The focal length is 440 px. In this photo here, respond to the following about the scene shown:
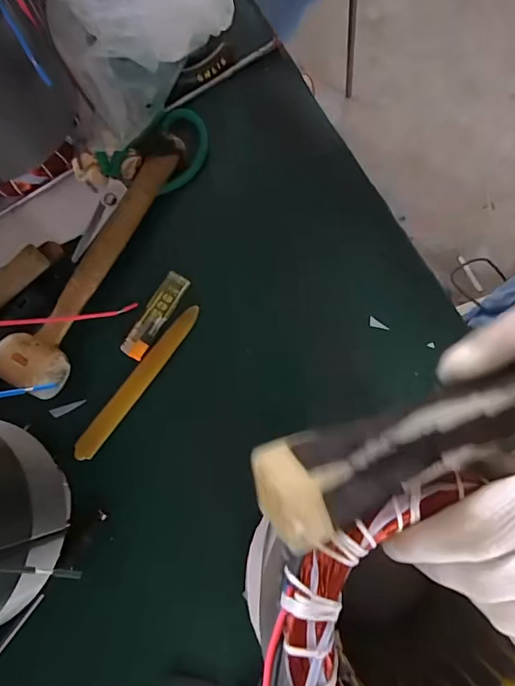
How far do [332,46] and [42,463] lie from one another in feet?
5.178

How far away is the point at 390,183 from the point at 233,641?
119.2 cm

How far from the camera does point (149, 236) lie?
0.407 m

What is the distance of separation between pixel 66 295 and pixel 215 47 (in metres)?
0.290

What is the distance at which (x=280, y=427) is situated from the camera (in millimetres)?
413

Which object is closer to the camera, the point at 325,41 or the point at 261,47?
the point at 261,47

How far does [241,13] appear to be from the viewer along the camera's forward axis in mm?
438

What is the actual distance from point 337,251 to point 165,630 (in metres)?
0.346

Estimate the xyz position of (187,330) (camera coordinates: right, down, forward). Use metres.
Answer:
(-0.065, -0.011, 0.400)

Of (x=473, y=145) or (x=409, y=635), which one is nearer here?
(x=409, y=635)

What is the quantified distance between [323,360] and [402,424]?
0.772ft

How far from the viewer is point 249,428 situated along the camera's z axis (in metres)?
0.416

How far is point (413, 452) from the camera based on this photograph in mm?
166

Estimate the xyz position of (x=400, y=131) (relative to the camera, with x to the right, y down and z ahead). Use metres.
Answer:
(0.423, -0.625, 1.321)

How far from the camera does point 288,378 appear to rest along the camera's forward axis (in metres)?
0.413

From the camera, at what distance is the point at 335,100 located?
143.6 centimetres

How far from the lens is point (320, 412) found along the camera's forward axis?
1.340 feet

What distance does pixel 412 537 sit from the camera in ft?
0.597

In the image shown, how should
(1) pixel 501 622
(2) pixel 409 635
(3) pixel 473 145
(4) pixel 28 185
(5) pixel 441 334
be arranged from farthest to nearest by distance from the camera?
1. (3) pixel 473 145
2. (4) pixel 28 185
3. (5) pixel 441 334
4. (2) pixel 409 635
5. (1) pixel 501 622

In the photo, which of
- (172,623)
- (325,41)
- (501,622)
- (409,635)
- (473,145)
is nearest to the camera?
(501,622)

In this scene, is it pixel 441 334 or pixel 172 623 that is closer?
pixel 172 623

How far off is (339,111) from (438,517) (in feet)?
4.868

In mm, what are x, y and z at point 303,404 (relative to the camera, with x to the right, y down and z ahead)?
(43, 59, 411)
